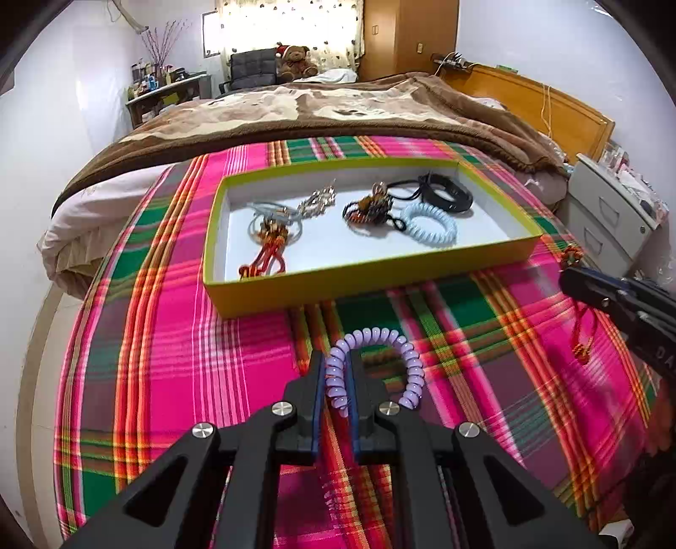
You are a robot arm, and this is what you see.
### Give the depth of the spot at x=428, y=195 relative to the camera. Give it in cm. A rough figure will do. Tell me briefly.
The camera is separated from the spot at x=428, y=195 by 24 centimetres.

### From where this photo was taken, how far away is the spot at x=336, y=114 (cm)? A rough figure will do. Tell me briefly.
Looking through the camera, the spot at x=336, y=114 is about 75 centimetres away.

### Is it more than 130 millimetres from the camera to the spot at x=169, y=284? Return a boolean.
true

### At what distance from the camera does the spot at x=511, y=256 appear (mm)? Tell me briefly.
The distance from the camera to the spot at x=511, y=256 is 188 millimetres.

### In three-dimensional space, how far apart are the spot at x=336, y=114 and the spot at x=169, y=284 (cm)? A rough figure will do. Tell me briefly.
Measured point to point, the spot at x=336, y=114 and the spot at x=169, y=284 are 85 centimetres apart.

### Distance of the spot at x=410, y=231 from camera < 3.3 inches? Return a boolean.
false

